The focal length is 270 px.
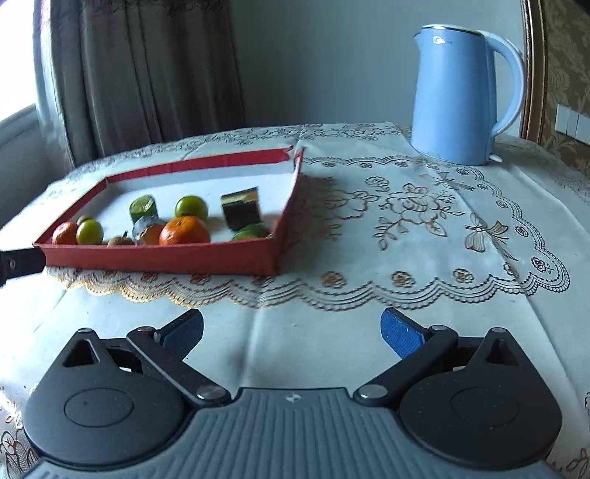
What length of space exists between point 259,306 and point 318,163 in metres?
0.261

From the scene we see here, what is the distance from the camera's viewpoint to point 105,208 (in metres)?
0.343

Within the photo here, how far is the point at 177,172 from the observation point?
36.0cm

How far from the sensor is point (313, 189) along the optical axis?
31.9cm

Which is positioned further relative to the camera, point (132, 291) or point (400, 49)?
point (400, 49)

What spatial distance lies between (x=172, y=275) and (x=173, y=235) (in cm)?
3.6

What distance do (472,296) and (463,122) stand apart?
12.21 inches

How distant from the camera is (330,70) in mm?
959

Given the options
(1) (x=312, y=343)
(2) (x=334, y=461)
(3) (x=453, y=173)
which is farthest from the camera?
(3) (x=453, y=173)

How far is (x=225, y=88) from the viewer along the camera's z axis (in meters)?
1.161

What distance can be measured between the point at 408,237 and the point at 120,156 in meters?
0.689

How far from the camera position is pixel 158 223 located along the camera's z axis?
0.738 feet

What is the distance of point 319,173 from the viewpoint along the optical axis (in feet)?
1.166

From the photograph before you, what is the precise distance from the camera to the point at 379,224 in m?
0.251

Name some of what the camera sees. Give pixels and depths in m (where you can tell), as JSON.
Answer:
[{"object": "lace-patterned cloth", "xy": [423, 220]}, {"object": "light blue kettle", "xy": [457, 96], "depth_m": 0.320}, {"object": "shallow red tray", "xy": [162, 254], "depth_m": 0.200}]

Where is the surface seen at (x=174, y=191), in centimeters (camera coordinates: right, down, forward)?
(-16.1, -7.4, 34.8)

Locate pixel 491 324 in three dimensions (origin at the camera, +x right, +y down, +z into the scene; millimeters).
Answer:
(137, 54, 148)

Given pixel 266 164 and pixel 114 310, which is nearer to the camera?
pixel 114 310
